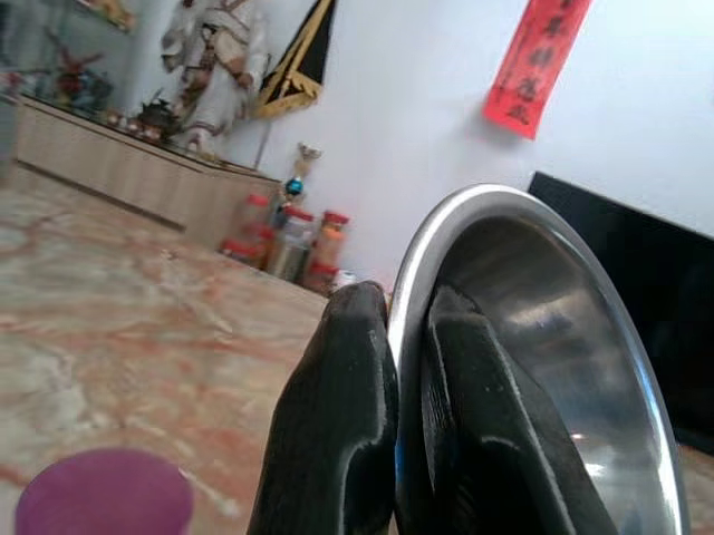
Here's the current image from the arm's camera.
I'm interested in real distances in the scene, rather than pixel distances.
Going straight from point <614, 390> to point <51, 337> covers 48 cm.
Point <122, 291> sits 61 cm from the camera.
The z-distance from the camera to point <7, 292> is 49 cm.
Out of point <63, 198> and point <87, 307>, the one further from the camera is point <63, 198>.
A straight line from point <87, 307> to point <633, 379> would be 55 cm long.
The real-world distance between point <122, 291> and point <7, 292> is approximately 13 cm.
